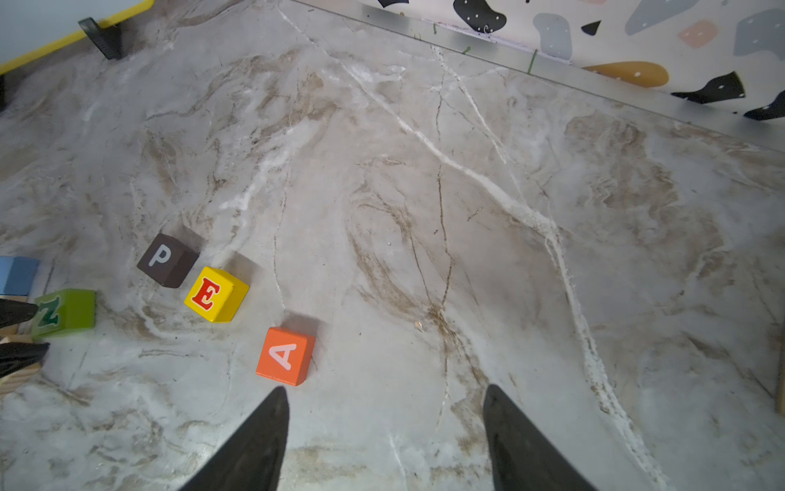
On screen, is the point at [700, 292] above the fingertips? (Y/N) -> Y.
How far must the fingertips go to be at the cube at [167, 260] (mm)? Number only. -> 205
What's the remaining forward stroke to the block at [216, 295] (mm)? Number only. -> 94
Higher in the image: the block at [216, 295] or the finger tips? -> The block at [216, 295].
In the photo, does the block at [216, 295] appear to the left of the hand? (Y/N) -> Y.
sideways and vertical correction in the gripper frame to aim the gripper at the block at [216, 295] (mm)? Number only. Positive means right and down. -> [-121, 29]
